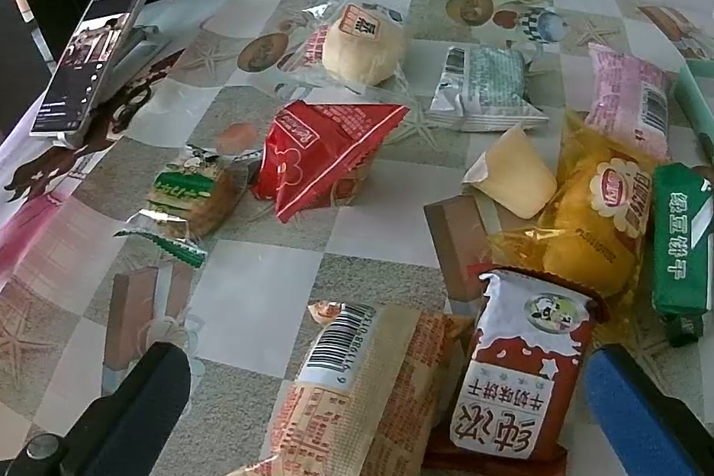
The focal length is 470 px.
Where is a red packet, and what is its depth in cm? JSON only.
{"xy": [316, 148], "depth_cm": 20.9}
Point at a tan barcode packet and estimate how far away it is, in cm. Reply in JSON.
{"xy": [350, 427], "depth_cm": 13.4}
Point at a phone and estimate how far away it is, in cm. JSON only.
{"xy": [96, 45], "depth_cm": 33.7}
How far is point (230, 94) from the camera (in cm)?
32.4
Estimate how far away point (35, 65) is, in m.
0.68
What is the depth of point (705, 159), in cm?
24.8
